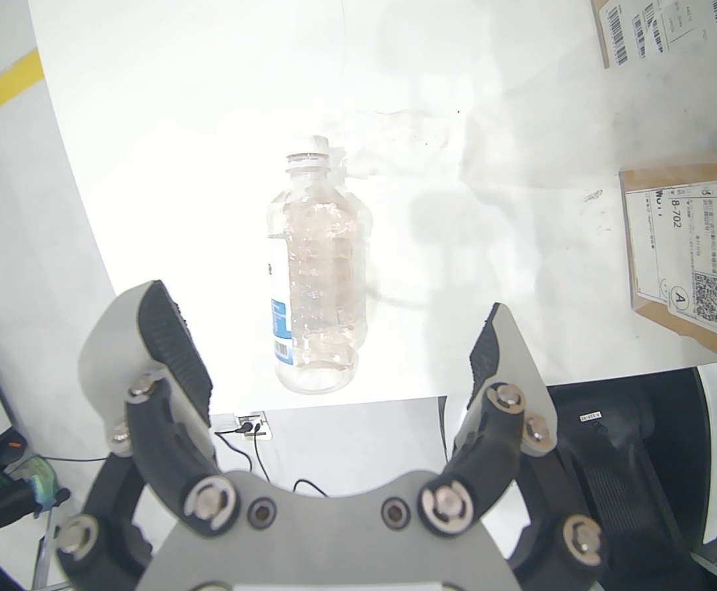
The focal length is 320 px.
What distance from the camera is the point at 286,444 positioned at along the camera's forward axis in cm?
105.1

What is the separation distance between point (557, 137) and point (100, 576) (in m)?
0.307

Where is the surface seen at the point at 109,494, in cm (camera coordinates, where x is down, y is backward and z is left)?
(4.8, -6.9, 6.0)

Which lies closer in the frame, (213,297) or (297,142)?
(297,142)

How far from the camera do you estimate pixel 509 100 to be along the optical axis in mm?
222

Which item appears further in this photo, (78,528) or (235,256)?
(235,256)

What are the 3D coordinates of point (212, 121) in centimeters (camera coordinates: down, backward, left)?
(-14.4, -24.6, 12.0)

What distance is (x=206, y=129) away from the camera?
249 mm

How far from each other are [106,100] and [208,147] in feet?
0.357

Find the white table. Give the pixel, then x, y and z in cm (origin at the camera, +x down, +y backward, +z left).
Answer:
(188, 105), at (-15.8, -24.5, 14.2)

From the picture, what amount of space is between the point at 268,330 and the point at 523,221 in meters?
0.233

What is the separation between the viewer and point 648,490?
59.0 centimetres

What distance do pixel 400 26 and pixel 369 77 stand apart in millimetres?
39

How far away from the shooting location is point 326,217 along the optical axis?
0.218m

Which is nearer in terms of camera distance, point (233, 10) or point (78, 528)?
point (78, 528)

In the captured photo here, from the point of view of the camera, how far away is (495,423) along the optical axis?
81 mm

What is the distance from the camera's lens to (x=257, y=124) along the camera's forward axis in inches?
9.60

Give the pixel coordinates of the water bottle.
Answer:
(316, 270)

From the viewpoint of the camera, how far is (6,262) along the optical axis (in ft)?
3.330
